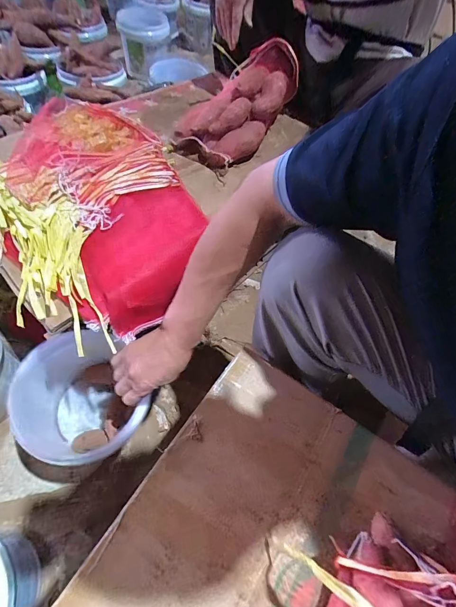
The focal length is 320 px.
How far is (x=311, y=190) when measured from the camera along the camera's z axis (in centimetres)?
31.1

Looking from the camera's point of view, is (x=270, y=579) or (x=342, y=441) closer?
(x=270, y=579)

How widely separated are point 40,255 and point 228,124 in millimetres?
442

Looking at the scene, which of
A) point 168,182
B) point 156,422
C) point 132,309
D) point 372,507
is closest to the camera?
point 372,507

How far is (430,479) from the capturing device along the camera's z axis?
15.21 inches

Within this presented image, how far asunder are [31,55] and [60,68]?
0.391 feet

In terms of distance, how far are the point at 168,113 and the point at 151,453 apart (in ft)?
2.65

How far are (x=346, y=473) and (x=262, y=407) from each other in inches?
4.83

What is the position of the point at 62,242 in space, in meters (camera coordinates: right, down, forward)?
(-0.260, -0.096, 0.500)

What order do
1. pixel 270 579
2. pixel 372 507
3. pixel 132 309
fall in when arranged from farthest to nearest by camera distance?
pixel 132 309 → pixel 372 507 → pixel 270 579

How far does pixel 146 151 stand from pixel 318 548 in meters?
0.68

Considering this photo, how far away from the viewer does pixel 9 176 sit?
0.52m

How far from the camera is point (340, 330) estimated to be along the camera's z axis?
14.13 inches

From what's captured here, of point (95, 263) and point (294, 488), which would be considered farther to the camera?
point (95, 263)

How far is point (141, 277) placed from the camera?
50.9 cm

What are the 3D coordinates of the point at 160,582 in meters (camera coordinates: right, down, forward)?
(-0.066, 0.272, 0.309)

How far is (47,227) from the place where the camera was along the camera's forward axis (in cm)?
51.0

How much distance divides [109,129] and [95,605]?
74.3 cm

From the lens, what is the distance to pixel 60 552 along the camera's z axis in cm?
56.0

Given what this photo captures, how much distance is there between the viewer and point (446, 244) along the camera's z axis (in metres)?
0.32

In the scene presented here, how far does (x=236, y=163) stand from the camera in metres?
0.68

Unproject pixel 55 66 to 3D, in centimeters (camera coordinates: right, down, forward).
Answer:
(-61.4, -84.4, 113.4)

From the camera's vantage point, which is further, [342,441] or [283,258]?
[342,441]
